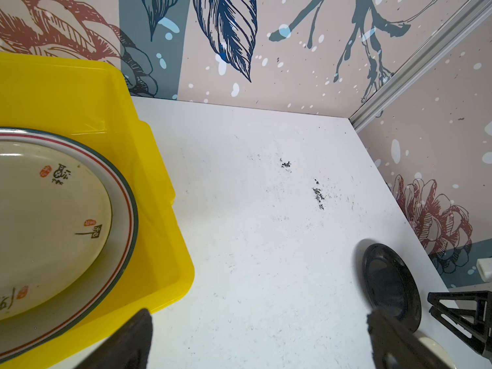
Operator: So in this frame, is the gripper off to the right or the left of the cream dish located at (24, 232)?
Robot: right
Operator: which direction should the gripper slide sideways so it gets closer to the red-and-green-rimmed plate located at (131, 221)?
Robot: left
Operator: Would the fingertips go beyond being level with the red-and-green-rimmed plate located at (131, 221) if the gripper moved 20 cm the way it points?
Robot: yes
